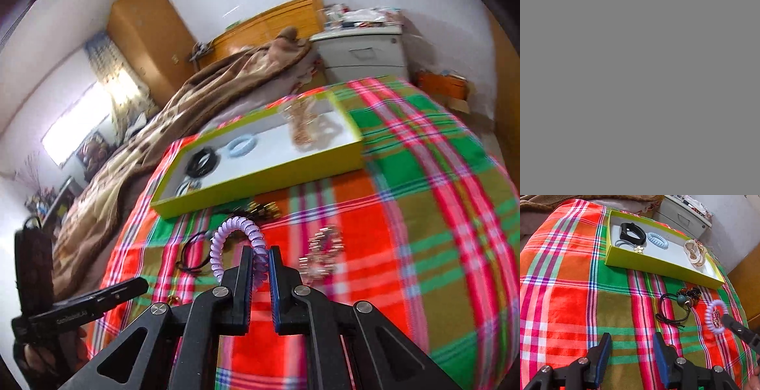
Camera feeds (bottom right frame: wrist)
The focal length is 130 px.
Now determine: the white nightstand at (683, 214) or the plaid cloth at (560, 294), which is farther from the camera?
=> Ranking the white nightstand at (683, 214) and the plaid cloth at (560, 294) by depth, the farther comes out as the white nightstand.
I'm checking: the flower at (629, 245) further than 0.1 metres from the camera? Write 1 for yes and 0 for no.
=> 1
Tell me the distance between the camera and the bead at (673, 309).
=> In this image, the depth of the bead at (673, 309) is roughly 0.185 metres.
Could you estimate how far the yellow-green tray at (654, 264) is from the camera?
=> The depth of the yellow-green tray at (654, 264) is 0.190 metres.
